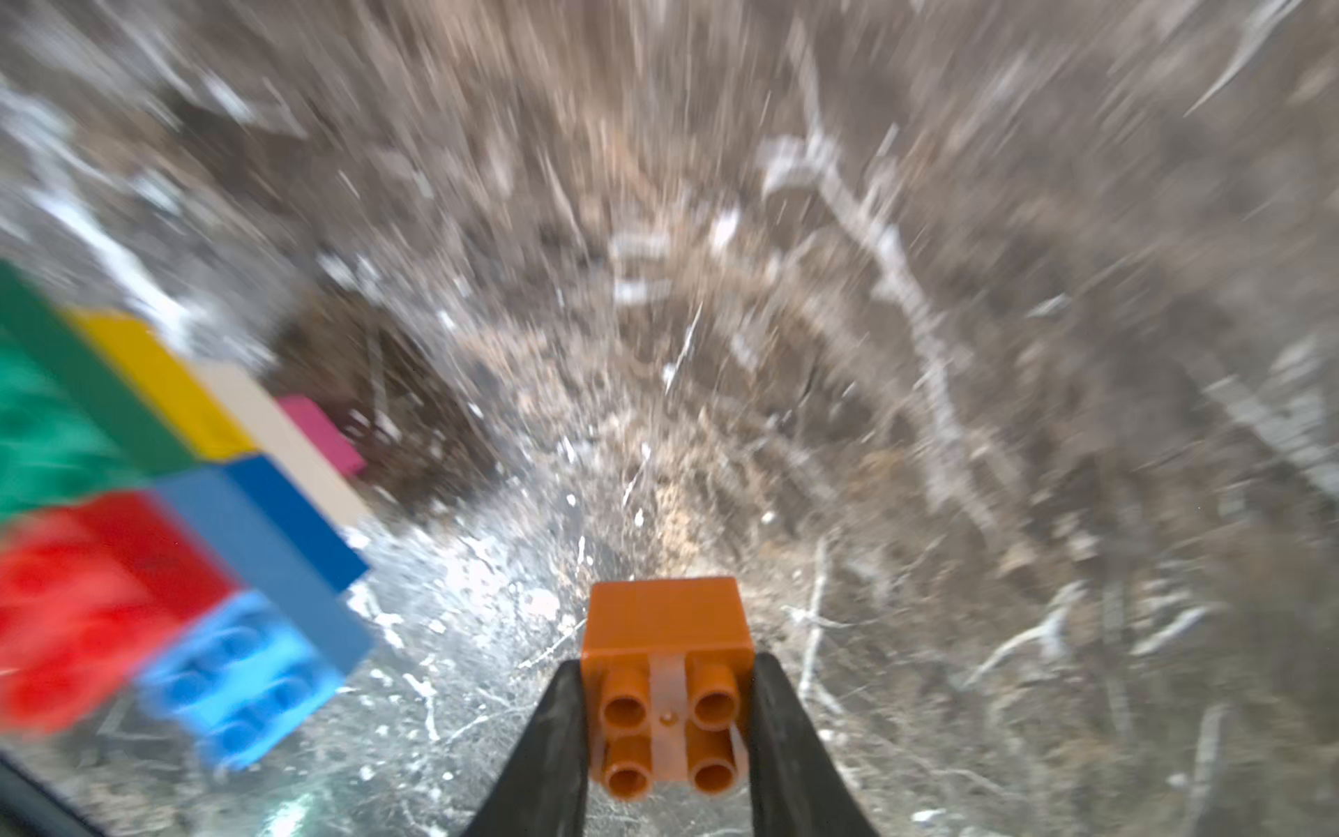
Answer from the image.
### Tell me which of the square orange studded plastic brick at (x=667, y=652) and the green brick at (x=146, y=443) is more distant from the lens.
The green brick.

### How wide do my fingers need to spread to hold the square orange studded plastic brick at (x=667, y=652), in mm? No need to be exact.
31 millimeters.

